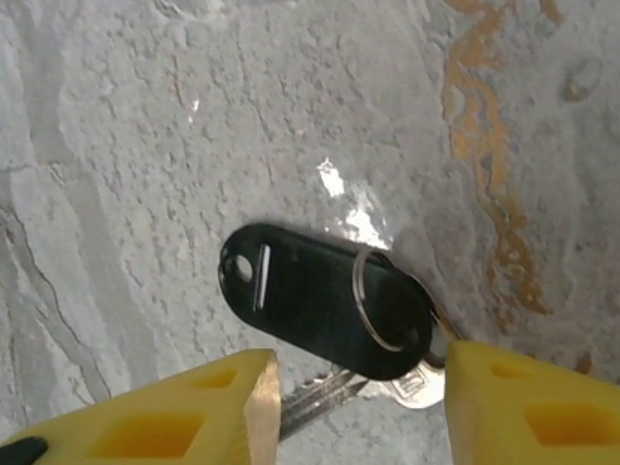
Q: in the tool frame, how should the end effector translate to align with the keys at pixel x=320, y=398? -> 0.008 m left / 0.025 m down
After a 0.0073 m push forward along its pointing axis, is the end effector still shy of the keys at pixel x=320, y=398? Yes or no? -> yes
How should I move, left or right, to get my gripper in line with the black oval fob at pixel x=301, y=290? -> left
Going 0.011 m along the direction the fingers point: short of the black oval fob at pixel x=301, y=290 still? Yes or no? -> yes
